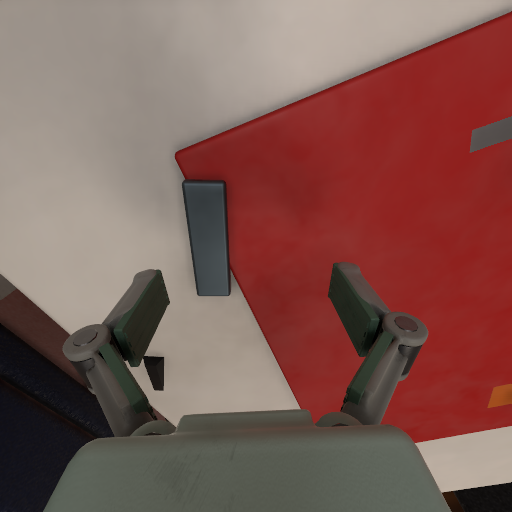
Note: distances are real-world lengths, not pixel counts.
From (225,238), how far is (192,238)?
0.025 meters

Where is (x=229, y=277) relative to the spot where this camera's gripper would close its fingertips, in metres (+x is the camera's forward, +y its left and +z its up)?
(0.058, 0.018, -0.003)

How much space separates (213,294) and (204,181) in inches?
3.78

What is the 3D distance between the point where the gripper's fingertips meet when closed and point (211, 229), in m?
0.057

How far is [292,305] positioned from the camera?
0.218 m

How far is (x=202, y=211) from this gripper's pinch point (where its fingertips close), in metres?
0.064

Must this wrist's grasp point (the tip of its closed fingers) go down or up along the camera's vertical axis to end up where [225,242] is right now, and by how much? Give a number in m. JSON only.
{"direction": "up", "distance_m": 0.026}

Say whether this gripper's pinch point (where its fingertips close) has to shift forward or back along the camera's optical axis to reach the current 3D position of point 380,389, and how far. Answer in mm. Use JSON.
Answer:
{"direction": "back", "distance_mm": 62}

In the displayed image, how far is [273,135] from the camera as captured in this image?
0.145 metres

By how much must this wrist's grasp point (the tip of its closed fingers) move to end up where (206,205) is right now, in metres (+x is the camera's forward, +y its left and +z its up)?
(0.025, 0.030, 0.051)

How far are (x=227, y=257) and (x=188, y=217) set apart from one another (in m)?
0.043

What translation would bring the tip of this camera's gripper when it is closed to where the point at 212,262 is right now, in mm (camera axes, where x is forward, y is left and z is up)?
(49, 30, 10)

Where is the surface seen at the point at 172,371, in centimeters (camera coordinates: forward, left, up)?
(27.7, 10.1, -14.0)

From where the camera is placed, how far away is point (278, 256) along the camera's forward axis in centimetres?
19.0

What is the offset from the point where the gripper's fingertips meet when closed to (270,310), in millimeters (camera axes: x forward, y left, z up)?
(85, -18, -37)

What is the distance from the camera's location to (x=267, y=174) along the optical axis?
157 mm

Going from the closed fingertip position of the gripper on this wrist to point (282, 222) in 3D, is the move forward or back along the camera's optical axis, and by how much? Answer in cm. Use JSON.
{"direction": "forward", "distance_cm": 3.9}

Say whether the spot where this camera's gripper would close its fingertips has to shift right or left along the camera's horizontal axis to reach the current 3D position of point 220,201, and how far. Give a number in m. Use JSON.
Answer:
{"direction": "left", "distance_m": 0.020}

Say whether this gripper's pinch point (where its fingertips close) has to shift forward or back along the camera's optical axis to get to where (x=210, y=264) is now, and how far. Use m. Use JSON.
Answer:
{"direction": "forward", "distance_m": 0.049}

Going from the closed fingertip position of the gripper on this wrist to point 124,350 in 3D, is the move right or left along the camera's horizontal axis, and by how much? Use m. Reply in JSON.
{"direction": "left", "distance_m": 0.051}
